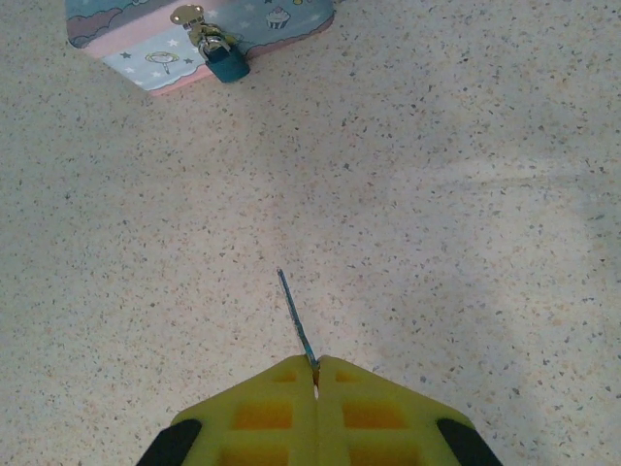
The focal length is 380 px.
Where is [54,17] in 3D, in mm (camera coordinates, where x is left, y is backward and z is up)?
(256, -375, 218)

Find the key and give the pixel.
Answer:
[293,313]

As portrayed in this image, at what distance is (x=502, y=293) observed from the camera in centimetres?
22.1

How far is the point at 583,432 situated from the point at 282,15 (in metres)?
0.309

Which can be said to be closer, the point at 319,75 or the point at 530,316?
the point at 530,316

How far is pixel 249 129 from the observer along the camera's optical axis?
0.946 feet

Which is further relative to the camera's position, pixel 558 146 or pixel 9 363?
pixel 9 363

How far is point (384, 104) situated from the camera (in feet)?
0.849

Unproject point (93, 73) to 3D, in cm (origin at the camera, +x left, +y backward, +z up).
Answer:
(20.2, -34.8, 15.2)

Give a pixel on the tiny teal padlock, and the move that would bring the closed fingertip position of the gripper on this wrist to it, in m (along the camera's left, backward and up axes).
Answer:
[230,65], offset (0.062, -0.187, 0.162)

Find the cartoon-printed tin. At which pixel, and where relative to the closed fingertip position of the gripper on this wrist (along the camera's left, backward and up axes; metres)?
(147, 53), offset (0.119, -0.174, 0.165)

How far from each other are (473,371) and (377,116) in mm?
173

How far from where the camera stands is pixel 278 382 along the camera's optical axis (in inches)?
3.08

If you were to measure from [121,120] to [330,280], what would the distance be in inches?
9.20

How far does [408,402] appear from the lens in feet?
0.228

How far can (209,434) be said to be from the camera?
6.0 centimetres

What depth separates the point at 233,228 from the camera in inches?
11.06

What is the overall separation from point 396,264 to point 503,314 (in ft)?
0.221

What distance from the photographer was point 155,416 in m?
0.280

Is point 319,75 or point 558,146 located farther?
point 319,75
